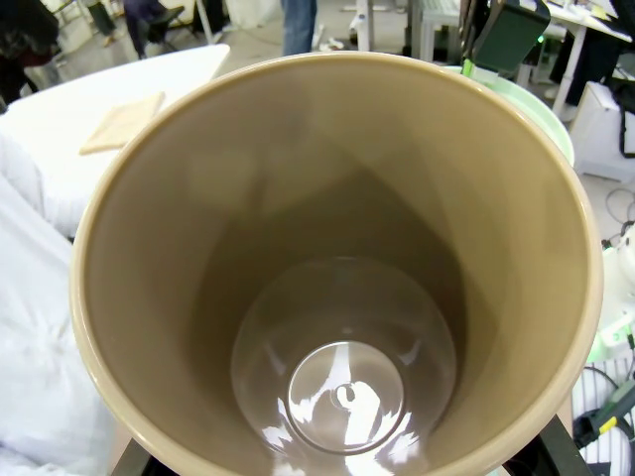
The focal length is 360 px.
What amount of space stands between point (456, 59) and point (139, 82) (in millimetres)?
1858

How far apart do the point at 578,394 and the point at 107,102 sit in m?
1.36

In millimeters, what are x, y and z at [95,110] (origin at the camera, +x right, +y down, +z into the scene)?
(-665, -399, 890)

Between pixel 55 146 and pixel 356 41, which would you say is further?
pixel 356 41

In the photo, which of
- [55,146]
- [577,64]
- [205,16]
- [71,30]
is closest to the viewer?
[55,146]

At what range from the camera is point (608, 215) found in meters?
1.60

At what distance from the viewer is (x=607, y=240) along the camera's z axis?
1.51m

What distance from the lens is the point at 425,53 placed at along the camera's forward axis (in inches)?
58.01

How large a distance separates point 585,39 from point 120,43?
14.818 feet

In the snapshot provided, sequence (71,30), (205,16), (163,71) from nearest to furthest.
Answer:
(163,71)
(205,16)
(71,30)

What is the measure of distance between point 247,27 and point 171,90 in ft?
9.51

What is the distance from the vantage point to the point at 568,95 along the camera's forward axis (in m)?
1.68

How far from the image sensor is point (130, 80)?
95.8 centimetres

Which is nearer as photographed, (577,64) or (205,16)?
(577,64)

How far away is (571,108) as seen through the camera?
1.77m

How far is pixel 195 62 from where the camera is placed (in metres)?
0.95

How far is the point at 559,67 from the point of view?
1.81 metres

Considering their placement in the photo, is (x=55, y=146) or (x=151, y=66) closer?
(x=55, y=146)

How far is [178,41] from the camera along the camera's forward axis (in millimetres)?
3136

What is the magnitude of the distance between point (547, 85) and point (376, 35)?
1.41 metres

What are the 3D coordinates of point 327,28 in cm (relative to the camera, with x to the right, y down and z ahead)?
(9.5, -191.2, 281.6)

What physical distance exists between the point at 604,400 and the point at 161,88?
127.1 cm

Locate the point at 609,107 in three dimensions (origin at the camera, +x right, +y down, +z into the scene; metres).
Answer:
(1.471, -0.684, 1.285)
